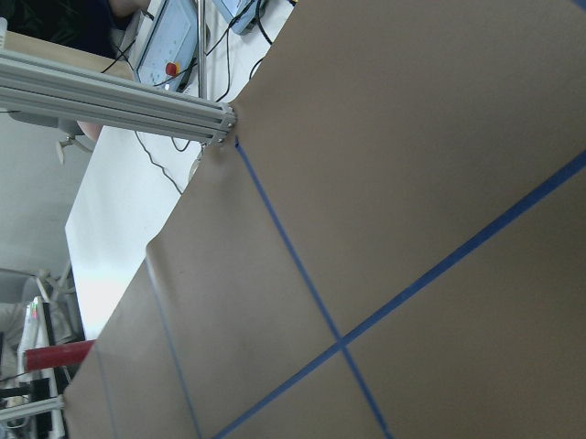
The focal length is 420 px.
Q1. Pick the farther one: the surface at column 321, row 422 or the surface at column 437, row 192.
A) the surface at column 437, row 192 B) the surface at column 321, row 422
A1. B) the surface at column 321, row 422

Q2. Pick the farther one: the surface at column 529, row 50 or the surface at column 374, row 181.
A) the surface at column 529, row 50 B) the surface at column 374, row 181
A2. B) the surface at column 374, row 181

Q3. Pick the farther one: the surface at column 320, row 193 or the surface at column 455, row 118.
A) the surface at column 455, row 118 B) the surface at column 320, row 193
A3. B) the surface at column 320, row 193

Q4. camera to the surface at column 334, row 229 distance pls
A) 106.6 cm B) 24.7 cm C) 51.3 cm D) 11.9 cm
A4. C) 51.3 cm

Q5. How far is it from the surface at column 529, row 50 over to the surface at column 374, row 181?
A) 43.2 cm B) 28.5 cm C) 18.8 cm D) 65.5 cm
A5. C) 18.8 cm

Q6. What's the distance between the surface at column 437, row 192 and the surface at column 321, row 422?
A) 31.4 cm B) 63.6 cm C) 128.7 cm D) 260.5 cm
A6. A) 31.4 cm

